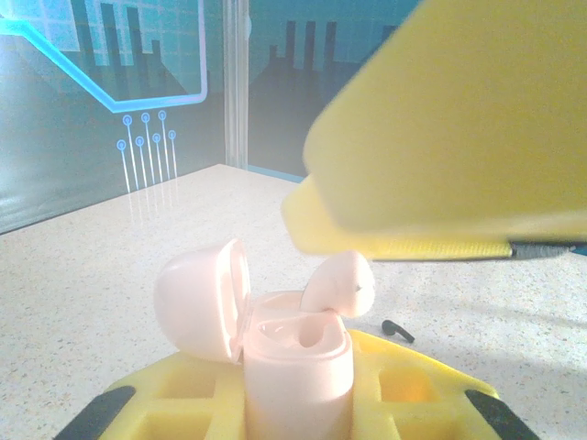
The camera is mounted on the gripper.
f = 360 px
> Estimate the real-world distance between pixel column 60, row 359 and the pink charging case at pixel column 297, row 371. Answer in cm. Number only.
32
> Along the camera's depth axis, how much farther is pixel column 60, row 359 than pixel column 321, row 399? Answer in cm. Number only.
24
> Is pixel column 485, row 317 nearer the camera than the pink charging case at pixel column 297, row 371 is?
no
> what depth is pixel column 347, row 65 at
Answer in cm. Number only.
66
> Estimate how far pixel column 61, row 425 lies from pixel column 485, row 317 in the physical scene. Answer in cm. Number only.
39
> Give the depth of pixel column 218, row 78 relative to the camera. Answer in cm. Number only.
75
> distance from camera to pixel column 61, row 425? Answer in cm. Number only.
25
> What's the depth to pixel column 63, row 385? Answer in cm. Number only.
27
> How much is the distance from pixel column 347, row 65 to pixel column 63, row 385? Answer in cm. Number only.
63
